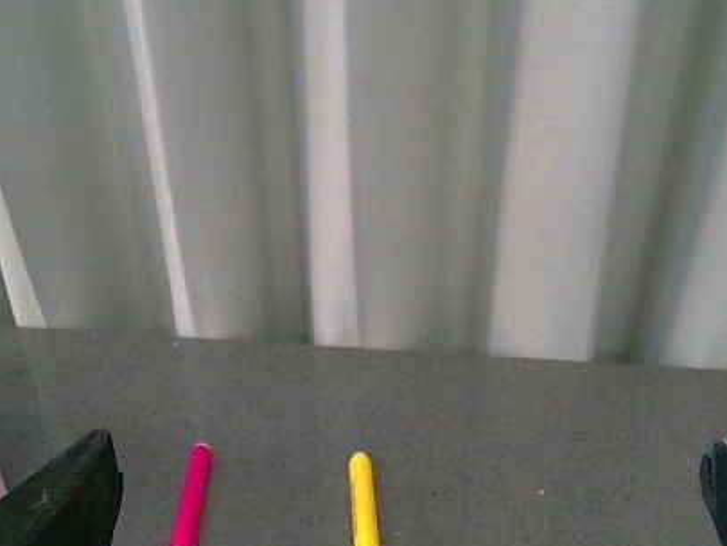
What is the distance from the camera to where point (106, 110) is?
2.046 ft

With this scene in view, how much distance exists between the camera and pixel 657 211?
0.613 meters

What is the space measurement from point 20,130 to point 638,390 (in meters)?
0.565

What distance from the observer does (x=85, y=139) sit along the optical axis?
627mm

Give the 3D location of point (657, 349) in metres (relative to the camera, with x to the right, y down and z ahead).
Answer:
(0.271, 0.071, 0.663)

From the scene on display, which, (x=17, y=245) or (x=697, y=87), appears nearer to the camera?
(x=697, y=87)

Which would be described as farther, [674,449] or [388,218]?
[388,218]

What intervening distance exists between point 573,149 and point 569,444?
22.5cm

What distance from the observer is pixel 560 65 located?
0.531 meters

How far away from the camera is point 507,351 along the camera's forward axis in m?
0.667

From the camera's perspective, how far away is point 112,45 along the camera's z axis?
589mm

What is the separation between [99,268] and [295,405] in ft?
0.830

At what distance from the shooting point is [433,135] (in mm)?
586

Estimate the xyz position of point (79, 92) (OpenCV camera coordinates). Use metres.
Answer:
(-0.243, -0.154, 0.608)

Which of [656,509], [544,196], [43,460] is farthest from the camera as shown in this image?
[544,196]

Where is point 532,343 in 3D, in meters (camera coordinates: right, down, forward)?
(0.153, 0.065, 0.654)

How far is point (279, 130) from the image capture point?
24.19 inches

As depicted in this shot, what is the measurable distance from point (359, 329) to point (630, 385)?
241 millimetres

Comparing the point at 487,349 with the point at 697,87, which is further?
the point at 487,349

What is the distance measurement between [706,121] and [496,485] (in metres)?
0.322

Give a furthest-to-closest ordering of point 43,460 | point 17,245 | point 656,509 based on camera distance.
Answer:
point 17,245
point 43,460
point 656,509

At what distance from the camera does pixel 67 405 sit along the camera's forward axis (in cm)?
58.6

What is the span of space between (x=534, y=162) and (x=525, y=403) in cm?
19.6
